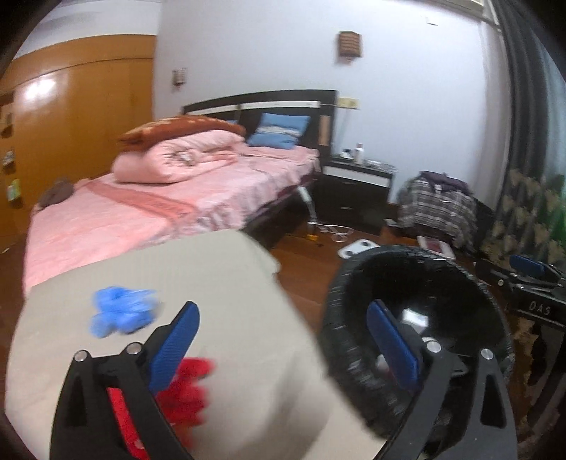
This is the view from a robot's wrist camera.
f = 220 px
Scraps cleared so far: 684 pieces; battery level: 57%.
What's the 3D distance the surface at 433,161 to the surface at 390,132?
approx. 42.1 cm

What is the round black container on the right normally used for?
Holding rubbish

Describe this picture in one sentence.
A gripper reaches over a pale table with crumpled red and blue pieces on it, beside a round black bin, in a bedroom with a pink-covered bed.

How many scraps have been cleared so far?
So far, 684 pieces have been cleared.

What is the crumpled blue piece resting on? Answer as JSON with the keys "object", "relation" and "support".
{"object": "crumpled blue piece", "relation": "on", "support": "pale table"}

